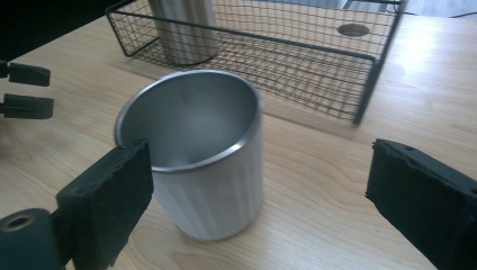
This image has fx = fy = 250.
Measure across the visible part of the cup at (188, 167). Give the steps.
Physical size ~ 11.8 cm
Opposite edges: (187, 71), (190, 235)
Apparent size = sqrt((190 - 187)**2 + (235 - 71)**2) = 164 px
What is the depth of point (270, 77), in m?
0.332
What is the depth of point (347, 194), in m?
0.208
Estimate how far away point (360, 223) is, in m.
0.191
